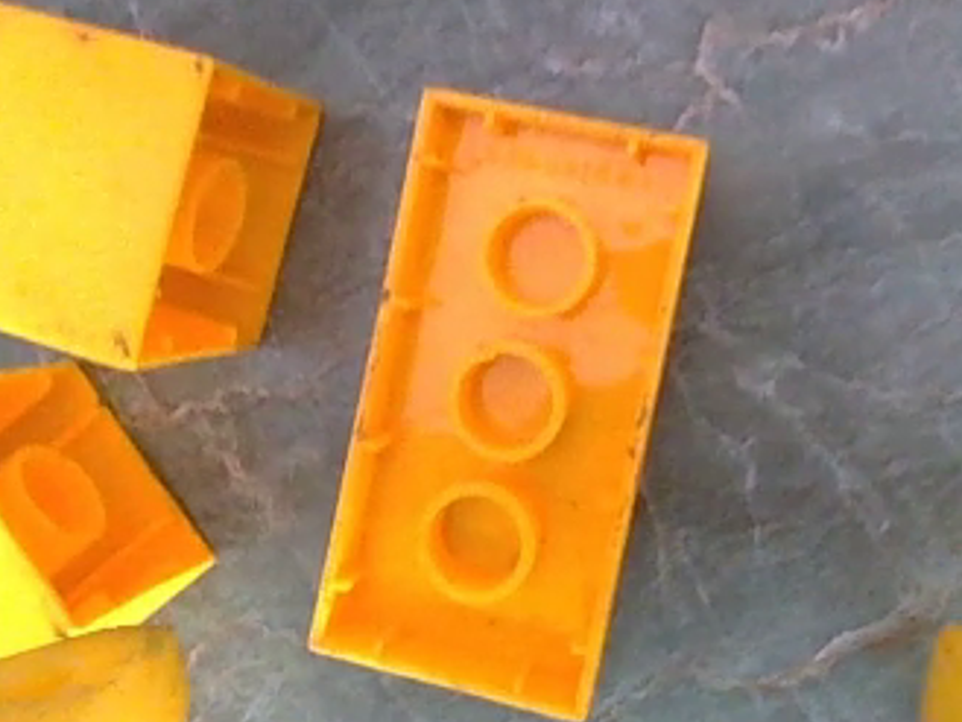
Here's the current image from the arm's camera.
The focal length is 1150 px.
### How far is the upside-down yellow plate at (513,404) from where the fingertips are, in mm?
37 millimeters

